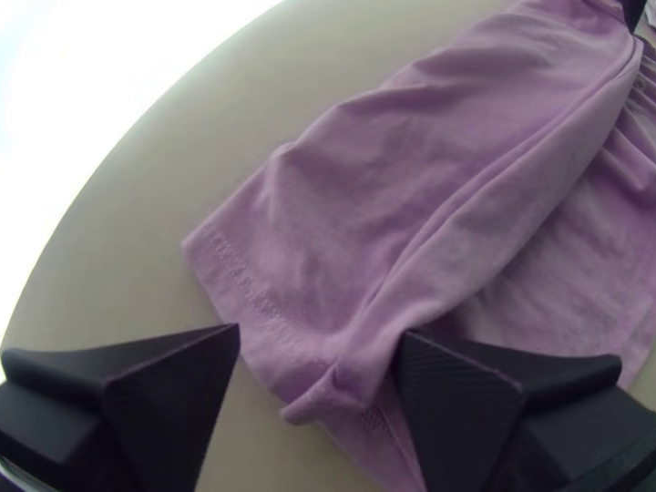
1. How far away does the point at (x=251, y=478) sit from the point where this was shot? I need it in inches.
5.0in
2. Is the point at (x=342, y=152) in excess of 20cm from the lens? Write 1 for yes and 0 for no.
0
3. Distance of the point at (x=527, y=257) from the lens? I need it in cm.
12.9cm
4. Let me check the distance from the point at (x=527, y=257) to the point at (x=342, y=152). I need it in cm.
10.2cm
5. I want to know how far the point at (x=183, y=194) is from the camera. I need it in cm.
18.9cm
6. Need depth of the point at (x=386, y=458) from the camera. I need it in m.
0.117m
